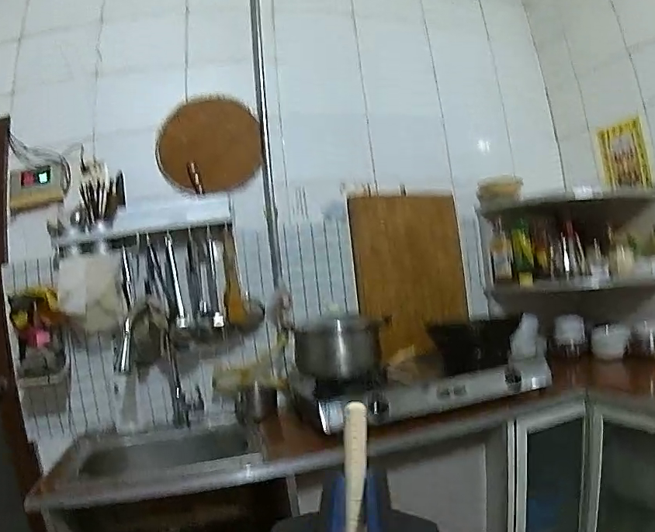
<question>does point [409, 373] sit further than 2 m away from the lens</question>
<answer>No.</answer>
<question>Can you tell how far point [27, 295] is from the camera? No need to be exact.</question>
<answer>Somewhere near 1.2 m.</answer>
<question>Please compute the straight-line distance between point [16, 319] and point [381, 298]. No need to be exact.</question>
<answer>Close to 1.2 m.</answer>
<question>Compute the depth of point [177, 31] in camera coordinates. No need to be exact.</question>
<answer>About 1.6 m.</answer>
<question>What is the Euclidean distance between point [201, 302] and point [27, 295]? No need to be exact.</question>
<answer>Around 0.5 m, point to point.</answer>
